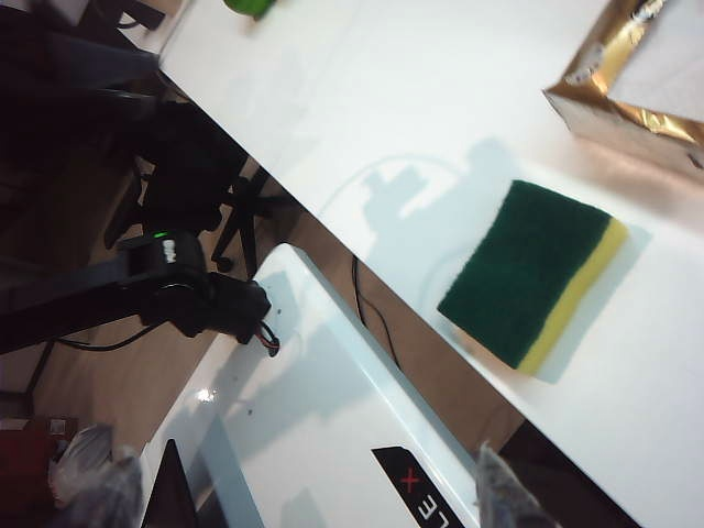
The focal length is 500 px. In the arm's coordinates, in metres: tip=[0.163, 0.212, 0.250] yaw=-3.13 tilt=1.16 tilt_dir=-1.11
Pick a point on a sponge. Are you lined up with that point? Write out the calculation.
Sponge: at (548, 244)
Where the gripper would land, going straight down: (673, 483)
Gap right in the image ≈ -0.032 m
Gap up in the image ≈ 0.127 m
Image right, in the arm's axes = (cos(yaw), sin(yaw)) = (cos(-3.13), sin(-3.13)) = (-1.000, -0.012)
Image up, in the arm's axes = (-sin(yaw), cos(yaw)) = (0.012, -1.000)
Move = gap right * image right + gap up * image up = -0.032 * (-1.000, -0.012) + 0.127 * (0.012, -1.000) = (0.034, -0.127) m
New position = tip + move = (0.163, 0.212) + (0.034, -0.127) = (0.197, 0.085) m
Length of the move = sqrt(0.034^2 + (-0.127)^2) = 0.131 m
Lined up (within 0.02 m)? 0.131 >= 0.02, so no
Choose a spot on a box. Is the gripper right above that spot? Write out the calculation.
Box: at (663, 138)
Where the gripper would land, going straight down: (673, 483)
Gap right in the image ≈ 0.042 m (measured parallel to the ground, though from here the point appears left of the landing spot)
Gap up in the image ≈ 0.154 m
Image right, in the arm's axes = (cos(yaw), sin(yaw)) = (cos(-3.13), sin(-3.13)) = (-1.000, -0.012)
Image up, in the arm's axes = (-sin(yaw), cos(yaw)) = (0.012, -1.000)
Move = gap right * image right + gap up * image up = 0.042 * (-1.000, -0.012) + 0.154 * (0.012, -1.000) = (-0.040, -0.155) m
New position = tip + move = (0.163, 0.212) + (-0.040, -0.155) = (0.123, 0.057) m
Length of the move = sqrt((-0.040)^2 + (-0.155)^2) = 0.160 m
Lined up (within 0.02 m)? 0.160 >= 0.02, so no
